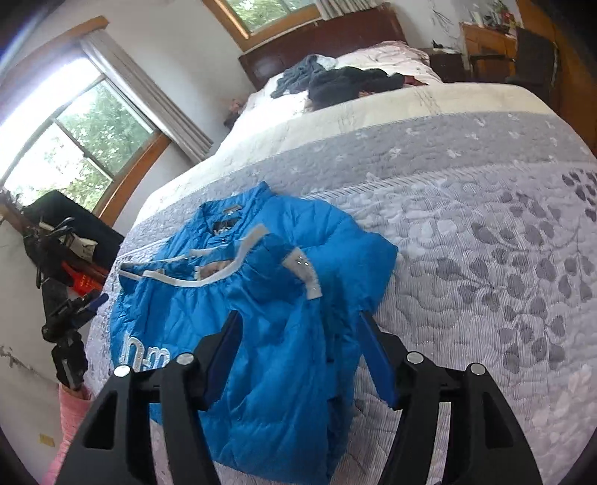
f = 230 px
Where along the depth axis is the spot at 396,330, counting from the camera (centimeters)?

The depth is 18.8 cm.

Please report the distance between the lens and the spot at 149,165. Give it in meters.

Looks like 1.598 m.

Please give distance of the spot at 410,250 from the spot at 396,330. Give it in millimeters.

Estimated: 83 mm.

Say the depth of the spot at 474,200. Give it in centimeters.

20.0 cm.

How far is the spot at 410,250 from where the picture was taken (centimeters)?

I'd estimate 21.7 cm.

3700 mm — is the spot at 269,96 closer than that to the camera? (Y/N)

Y

